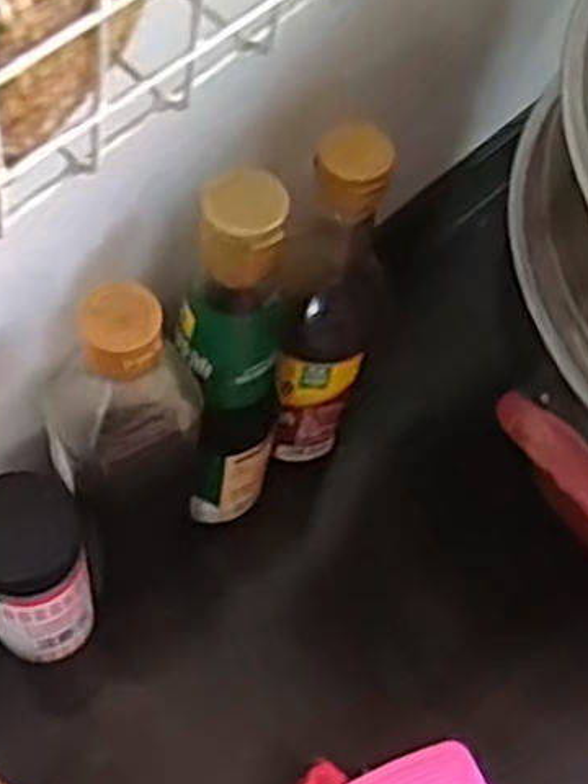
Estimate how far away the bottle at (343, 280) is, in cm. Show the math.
Opposite edges: (365, 121), (304, 462)
True size ≈ 17.3 cm
Size in pixels = √((365 - 304)² + (462 - 121)²) = 346 px
Focal length ≈ 1030 px
Distance from the camera = focal length × true size / size in pixels = 1030 × 17.3 / 346 = 51.5 cm
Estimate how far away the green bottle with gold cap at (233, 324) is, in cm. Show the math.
Opposite edges: (237, 167), (217, 524)
True size ≈ 17.0 cm
Size in pixels = √((237 - 217)² + (524 - 167)²) = 358 px
Distance from the camera = focal length × true size / size in pixels = 1030 × 17.0 / 358 = 48.9 cm
